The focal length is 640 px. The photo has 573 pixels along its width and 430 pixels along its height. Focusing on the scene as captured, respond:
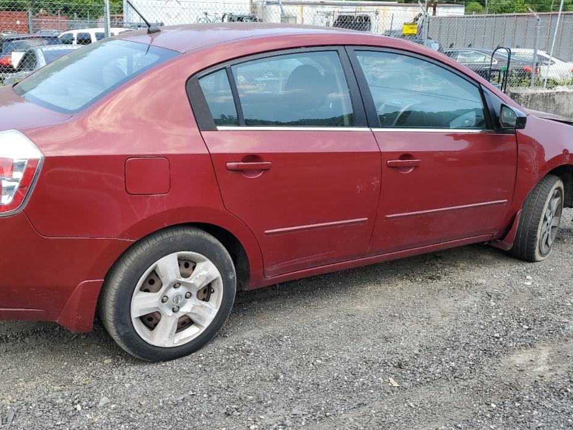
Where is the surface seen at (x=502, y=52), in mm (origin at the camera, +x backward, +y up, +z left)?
(-20982, 5277, -6997)

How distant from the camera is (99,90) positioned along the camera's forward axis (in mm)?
3138

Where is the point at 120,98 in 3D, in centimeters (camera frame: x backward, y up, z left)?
(-300, 55, 79)

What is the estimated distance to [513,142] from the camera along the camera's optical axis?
14.6ft

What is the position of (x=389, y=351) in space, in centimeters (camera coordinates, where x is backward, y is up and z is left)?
(-354, -74, -56)

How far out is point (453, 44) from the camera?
33683mm

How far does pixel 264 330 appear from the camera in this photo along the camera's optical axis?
3684 millimetres

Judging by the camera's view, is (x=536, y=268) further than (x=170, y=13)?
No

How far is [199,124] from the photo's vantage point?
315 cm

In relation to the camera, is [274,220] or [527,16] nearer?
[274,220]

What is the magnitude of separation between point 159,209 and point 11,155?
690mm

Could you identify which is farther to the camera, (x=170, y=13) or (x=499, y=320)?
(x=170, y=13)

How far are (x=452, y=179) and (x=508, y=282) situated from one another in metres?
0.97

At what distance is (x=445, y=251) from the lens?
203 inches

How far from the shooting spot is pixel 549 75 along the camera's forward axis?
15.3 m

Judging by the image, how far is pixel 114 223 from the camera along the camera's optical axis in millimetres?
2895

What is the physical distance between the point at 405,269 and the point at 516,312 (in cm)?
87

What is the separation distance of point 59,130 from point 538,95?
9.42 m

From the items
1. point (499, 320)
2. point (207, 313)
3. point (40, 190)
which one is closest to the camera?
point (40, 190)

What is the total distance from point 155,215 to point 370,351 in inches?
55.3

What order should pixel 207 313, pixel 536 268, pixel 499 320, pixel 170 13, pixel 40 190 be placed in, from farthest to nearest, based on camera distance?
pixel 170 13, pixel 536 268, pixel 499 320, pixel 207 313, pixel 40 190

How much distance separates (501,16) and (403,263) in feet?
104

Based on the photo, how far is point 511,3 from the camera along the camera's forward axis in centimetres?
7088
